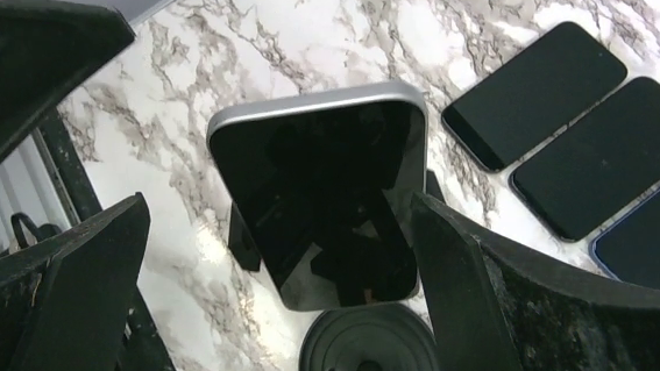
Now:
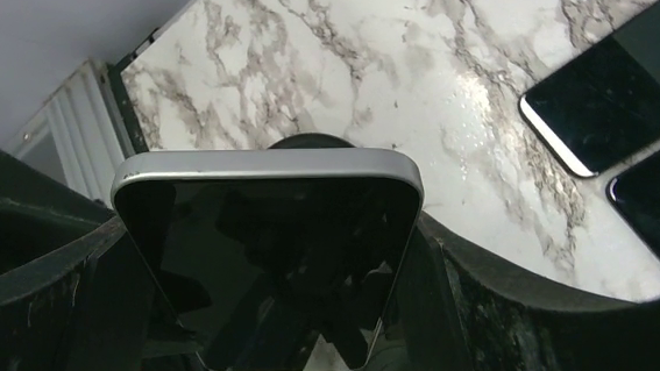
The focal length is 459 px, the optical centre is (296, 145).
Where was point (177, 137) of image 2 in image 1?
[116, 149]
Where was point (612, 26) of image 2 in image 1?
[502, 61]
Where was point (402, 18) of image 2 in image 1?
[343, 47]
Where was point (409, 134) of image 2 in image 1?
hidden
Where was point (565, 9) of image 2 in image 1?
[469, 48]
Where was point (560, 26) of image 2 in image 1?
[466, 60]
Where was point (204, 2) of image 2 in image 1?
[149, 23]
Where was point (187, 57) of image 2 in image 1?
[130, 73]
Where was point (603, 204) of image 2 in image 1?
[507, 192]
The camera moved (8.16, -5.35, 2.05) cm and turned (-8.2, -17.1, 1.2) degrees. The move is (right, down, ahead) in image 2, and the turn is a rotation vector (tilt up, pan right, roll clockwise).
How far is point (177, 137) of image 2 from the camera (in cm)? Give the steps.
In image 1: (116, 149)
Lens distortion: small
With the camera's turn undone = (116, 149) rotated by (8.2, 17.1, -1.2) degrees = (260, 87)
Parallax in x = 260 - 177 = 83 px
Pixels from centre = 260 - 296 = -36 px
Depth = (focal length * move right - pixels from centre * move ahead) / parallax = (459 * 8.16 - (-36) * 2.05) / 83 = (3745.44 - (-73.8)) / 83 = 3819.24 / 83 = 46.0 cm
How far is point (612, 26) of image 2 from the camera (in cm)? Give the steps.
In image 1: (502, 61)
Lens distortion: small
With the camera's turn undone = (502, 61) rotated by (8.2, 17.1, -1.2) degrees = (711, -44)
Parallax in x = 711 - 612 = 99 px
Pixels from centre = 711 - 296 = 415 px
Depth = (focal length * move right - pixels from centre * move ahead) / parallax = (459 * 8.16 - 415 * 2.05) / 99 = (3745.44 - 850.75) / 99 = 2894.69 / 99 = 29.2 cm
